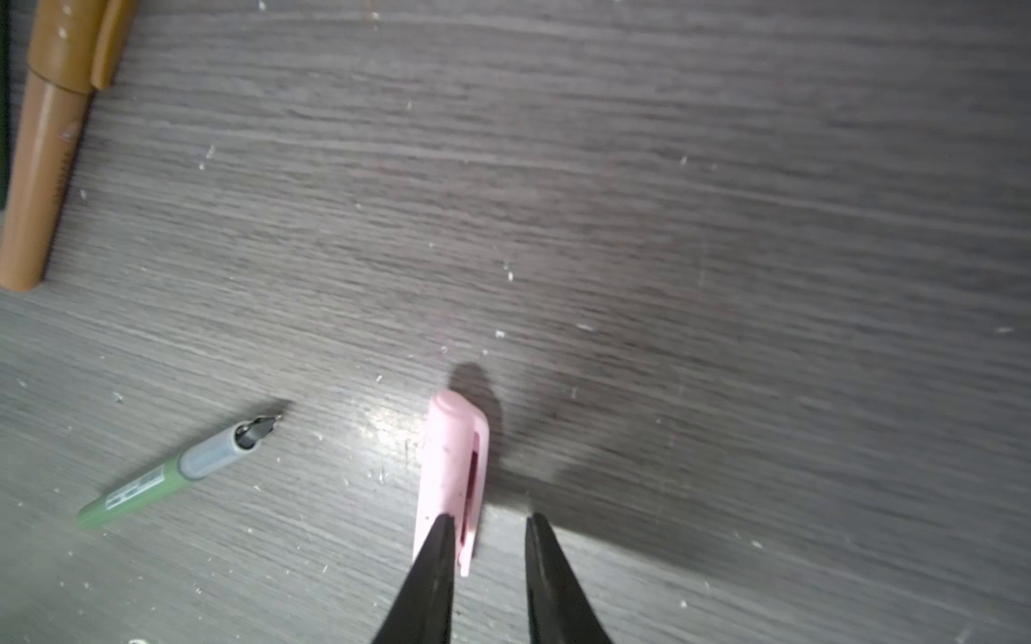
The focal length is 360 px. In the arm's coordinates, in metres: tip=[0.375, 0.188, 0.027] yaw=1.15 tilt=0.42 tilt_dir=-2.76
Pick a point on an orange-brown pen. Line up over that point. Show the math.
Orange-brown pen: at (80, 30)
Spot straight below the gripper: (500, 504)
Error right in the image: about -0.116 m
Error up in the image: about 0.125 m
Image right, in the arm's axes = (cos(yaw), sin(yaw)) = (cos(1.15), sin(1.15)) = (0.408, 0.913)
Image up, in the arm's axes = (-sin(yaw), cos(yaw)) = (-0.913, 0.408)
Move = error right * image right + error up * image up = -0.116 * (0.408, 0.913) + 0.125 * (-0.913, 0.408) = (-0.161, -0.055) m
New position = tip + move = (0.375, 0.188) + (-0.161, -0.055) = (0.214, 0.133) m
Length of the move = sqrt((-0.161)^2 + (-0.055)^2) = 0.170 m
Lined up already (within 0.02 m)? 0.170 >= 0.02, so no
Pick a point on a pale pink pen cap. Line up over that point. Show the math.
Pale pink pen cap: at (456, 432)
Spot straight below the gripper: (500, 504)
Error right in the image: about -0.010 m
Error up in the image: about 0.023 m
Image right, in the arm's axes = (cos(yaw), sin(yaw)) = (cos(1.15), sin(1.15)) = (0.408, 0.913)
Image up, in the arm's axes = (-sin(yaw), cos(yaw)) = (-0.913, 0.408)
Move = error right * image right + error up * image up = -0.010 * (0.408, 0.913) + 0.023 * (-0.913, 0.408) = (-0.025, 0.000) m
New position = tip + move = (0.375, 0.188) + (-0.025, 0.000) = (0.350, 0.188) m
Length of the move = sqrt((-0.025)^2 + 0.000^2) = 0.025 m
Lined up already (within 0.02 m)? 0.025 >= 0.02, so no
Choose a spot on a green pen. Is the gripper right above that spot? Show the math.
Green pen: at (238, 439)
Spot straight below the gripper: (500, 504)
Error right in the image: about -0.083 m
Error up in the image: about 0.013 m
Image right, in the arm's axes = (cos(yaw), sin(yaw)) = (cos(1.15), sin(1.15)) = (0.408, 0.913)
Image up, in the arm's axes = (-sin(yaw), cos(yaw)) = (-0.913, 0.408)
Move = error right * image right + error up * image up = -0.083 * (0.408, 0.913) + 0.013 * (-0.913, 0.408) = (-0.046, -0.070) m
New position = tip + move = (0.375, 0.188) + (-0.046, -0.070) = (0.329, 0.118) m
Length of the move = sqrt((-0.046)^2 + (-0.070)^2) = 0.084 m
Lined up (within 0.02 m)? 0.084 >= 0.02, so no
